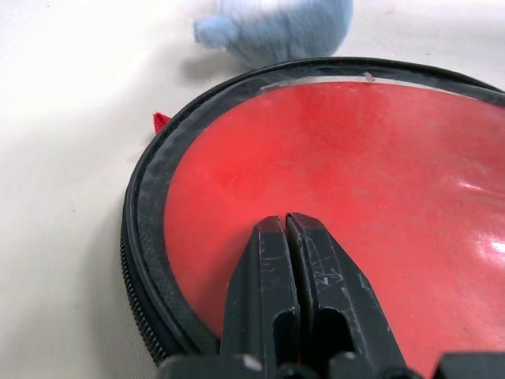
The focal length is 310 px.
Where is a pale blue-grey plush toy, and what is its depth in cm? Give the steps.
Position in the image: (272, 35)
Endpoints: (194, 33), (346, 33)
Size in pixels = 346 - 194 = 152 px
Real size ≈ 9.4 cm
Distance from the camera = focal length × real size / size in pixels = 310 × 9.4 / 152 = 19.2 cm
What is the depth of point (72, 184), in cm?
14.6
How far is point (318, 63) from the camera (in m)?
0.170
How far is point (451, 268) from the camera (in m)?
0.100
